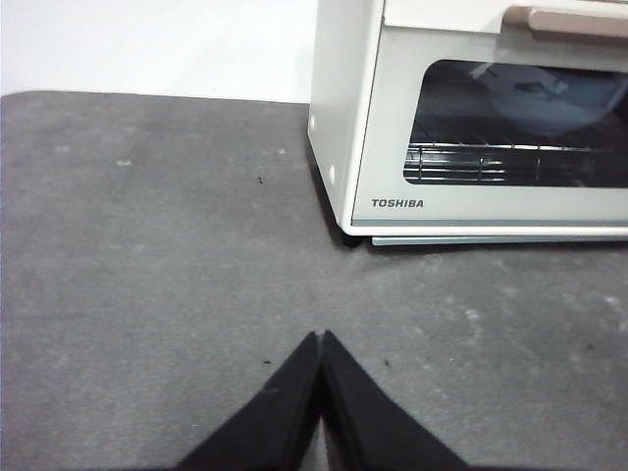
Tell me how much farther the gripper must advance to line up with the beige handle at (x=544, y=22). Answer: It's 170mm.
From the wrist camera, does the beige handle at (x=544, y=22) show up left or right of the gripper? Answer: Confirmed: right.
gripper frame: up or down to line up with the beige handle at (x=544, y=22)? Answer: Move up.
